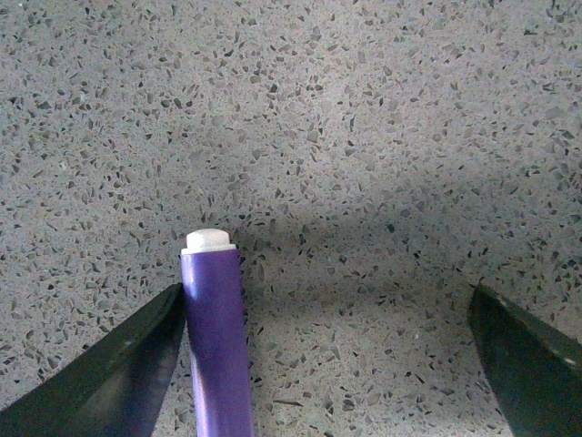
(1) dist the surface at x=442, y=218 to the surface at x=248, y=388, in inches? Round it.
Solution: approx. 3 inches
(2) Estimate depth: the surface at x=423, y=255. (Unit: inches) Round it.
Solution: approx. 4 inches
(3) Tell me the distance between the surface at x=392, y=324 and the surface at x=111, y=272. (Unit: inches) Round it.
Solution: approx. 3 inches
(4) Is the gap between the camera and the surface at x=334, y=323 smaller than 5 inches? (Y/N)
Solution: Y
